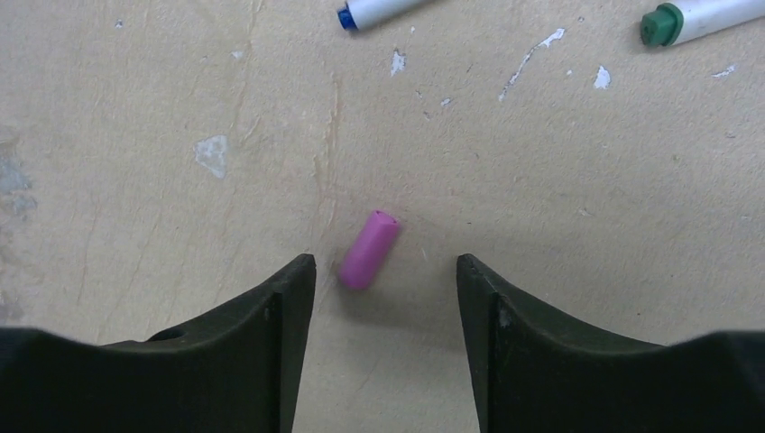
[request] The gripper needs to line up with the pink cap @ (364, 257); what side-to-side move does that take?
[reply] Roughly 0.008 metres to the left.
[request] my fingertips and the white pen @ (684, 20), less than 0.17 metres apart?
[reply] yes
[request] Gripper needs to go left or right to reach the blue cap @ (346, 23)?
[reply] Easy: left.
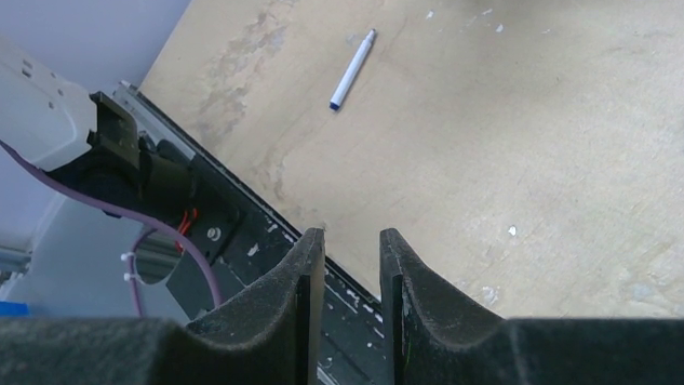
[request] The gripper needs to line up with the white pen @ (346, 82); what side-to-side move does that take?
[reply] Roughly 0.008 metres to the left.
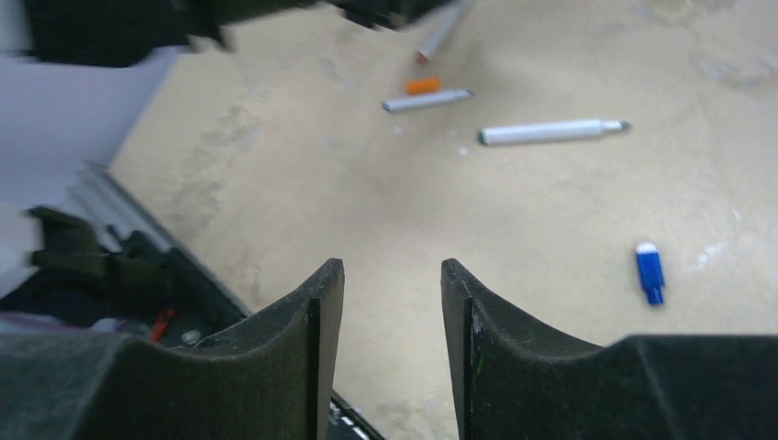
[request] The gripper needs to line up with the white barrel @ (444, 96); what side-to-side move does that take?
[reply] Roughly 0.046 metres to the right.
